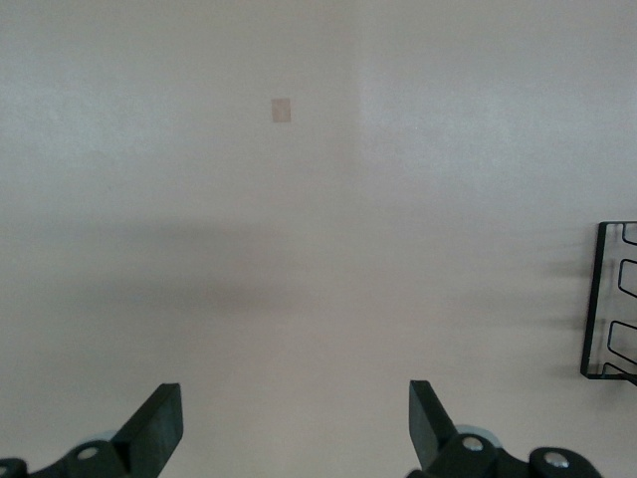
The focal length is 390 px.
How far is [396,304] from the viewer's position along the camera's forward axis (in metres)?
0.545

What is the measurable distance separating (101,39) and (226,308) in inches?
15.14

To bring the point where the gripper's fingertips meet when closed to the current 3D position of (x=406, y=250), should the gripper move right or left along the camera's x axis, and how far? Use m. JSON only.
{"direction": "right", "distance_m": 0.127}

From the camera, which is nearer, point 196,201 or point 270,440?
point 196,201

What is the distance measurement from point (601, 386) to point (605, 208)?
0.265 m

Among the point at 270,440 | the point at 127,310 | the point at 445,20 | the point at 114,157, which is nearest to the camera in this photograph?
the point at 445,20

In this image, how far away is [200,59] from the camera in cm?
48.8

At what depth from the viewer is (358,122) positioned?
0.500 meters

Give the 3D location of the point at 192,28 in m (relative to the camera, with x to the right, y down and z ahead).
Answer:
(-0.163, -0.271, 0.481)

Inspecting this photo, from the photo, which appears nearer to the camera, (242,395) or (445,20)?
(445,20)

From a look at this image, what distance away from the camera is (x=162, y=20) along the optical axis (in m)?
0.480

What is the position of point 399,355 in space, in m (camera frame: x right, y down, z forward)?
(0.113, 0.162, 0.558)

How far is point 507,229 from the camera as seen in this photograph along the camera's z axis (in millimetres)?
524

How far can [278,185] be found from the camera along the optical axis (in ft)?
1.693

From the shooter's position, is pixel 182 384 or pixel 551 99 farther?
pixel 182 384

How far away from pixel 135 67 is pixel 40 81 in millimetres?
126

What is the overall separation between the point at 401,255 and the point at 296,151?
7.87 inches

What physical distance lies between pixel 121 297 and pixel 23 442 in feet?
0.952

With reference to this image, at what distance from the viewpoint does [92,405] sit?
577 millimetres

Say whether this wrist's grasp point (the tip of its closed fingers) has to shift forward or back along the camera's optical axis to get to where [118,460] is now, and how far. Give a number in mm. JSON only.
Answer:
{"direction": "back", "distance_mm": 63}

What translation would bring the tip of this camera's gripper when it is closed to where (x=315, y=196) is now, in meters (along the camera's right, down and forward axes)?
(0.001, -0.125, 0.354)

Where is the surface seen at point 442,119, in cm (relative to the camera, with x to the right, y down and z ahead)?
(15.6, -16.1, 49.8)

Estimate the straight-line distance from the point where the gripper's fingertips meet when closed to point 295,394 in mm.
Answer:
439

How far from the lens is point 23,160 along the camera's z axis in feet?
1.681

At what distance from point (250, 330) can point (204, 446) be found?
0.676 feet

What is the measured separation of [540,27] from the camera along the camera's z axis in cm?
47.7

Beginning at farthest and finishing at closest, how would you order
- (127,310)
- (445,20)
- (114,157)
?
(127,310)
(114,157)
(445,20)
